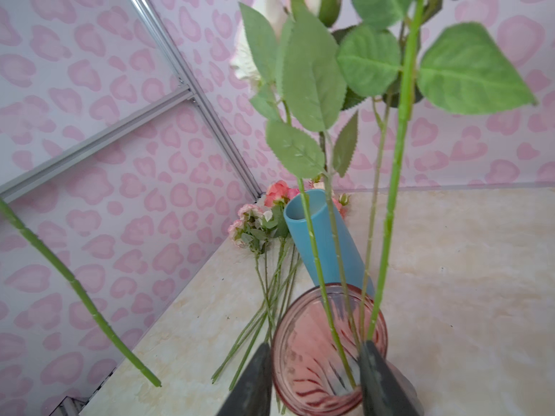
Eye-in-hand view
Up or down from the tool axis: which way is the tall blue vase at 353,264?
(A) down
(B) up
(A)
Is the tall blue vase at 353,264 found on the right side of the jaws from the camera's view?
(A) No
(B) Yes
(B)
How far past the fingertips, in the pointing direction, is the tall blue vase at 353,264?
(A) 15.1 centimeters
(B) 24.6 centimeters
(B)
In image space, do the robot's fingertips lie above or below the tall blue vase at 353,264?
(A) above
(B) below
(B)
